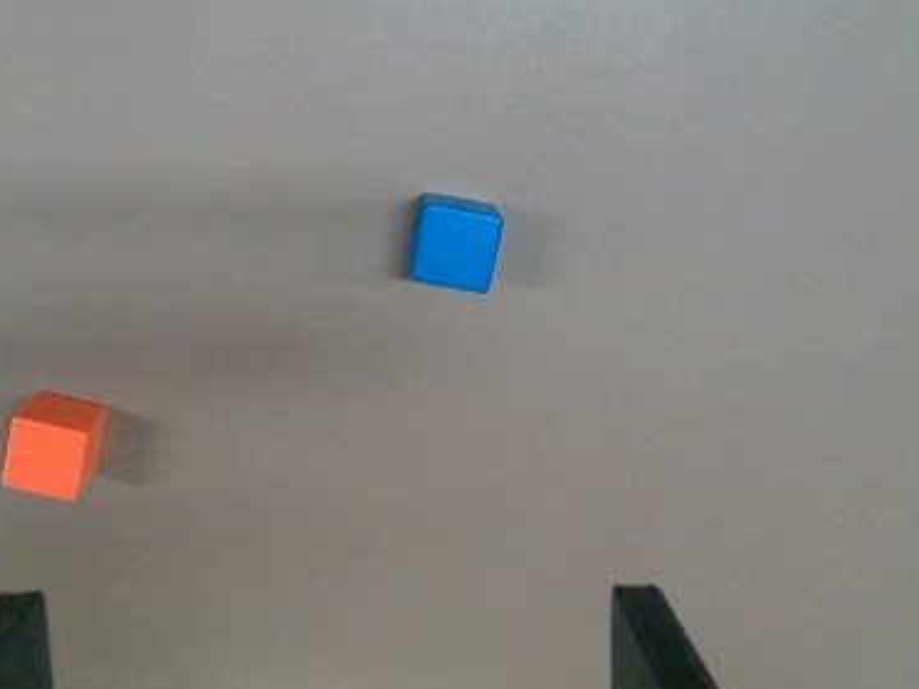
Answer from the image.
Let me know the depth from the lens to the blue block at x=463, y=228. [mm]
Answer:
587 millimetres
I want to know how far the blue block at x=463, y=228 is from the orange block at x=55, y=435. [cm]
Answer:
29.3 centimetres
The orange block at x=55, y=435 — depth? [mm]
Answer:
614 millimetres
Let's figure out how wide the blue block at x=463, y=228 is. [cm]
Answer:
4.8 centimetres
